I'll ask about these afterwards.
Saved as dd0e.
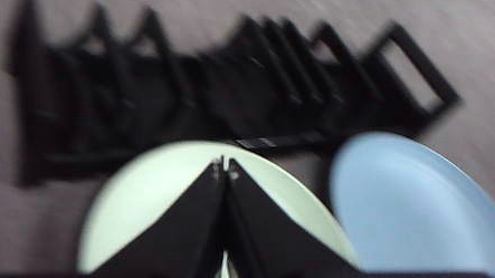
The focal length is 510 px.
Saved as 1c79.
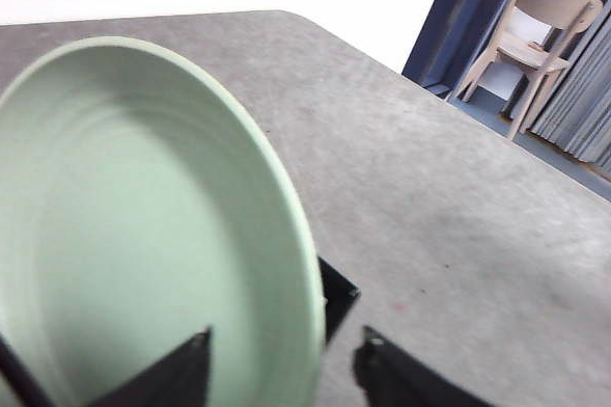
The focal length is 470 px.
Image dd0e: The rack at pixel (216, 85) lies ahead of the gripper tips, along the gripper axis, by 318 mm.
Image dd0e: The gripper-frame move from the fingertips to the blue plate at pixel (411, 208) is 174 mm right, 212 mm down and 285 mm forward.
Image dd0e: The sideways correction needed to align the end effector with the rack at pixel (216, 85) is 7 mm left.
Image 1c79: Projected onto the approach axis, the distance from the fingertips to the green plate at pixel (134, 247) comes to 97 mm.
